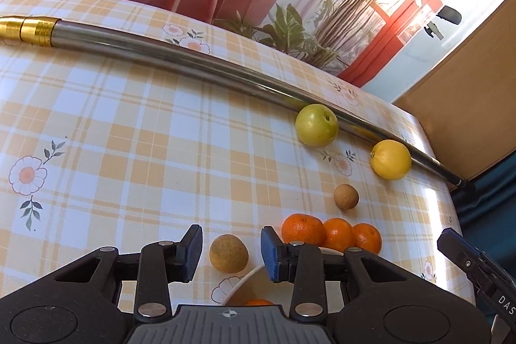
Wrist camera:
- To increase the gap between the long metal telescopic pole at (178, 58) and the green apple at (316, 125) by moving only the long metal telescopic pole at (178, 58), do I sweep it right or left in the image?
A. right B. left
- B
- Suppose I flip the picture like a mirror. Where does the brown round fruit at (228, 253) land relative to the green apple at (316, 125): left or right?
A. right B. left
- A
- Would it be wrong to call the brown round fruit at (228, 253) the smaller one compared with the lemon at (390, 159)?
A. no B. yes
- A
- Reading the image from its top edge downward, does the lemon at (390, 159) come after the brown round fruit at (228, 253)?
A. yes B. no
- B
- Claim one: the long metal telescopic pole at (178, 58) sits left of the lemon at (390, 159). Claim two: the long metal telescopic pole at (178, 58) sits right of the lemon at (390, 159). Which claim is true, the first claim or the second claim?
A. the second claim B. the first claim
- B
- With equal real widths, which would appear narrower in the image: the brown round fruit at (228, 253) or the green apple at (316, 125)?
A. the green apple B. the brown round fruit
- A
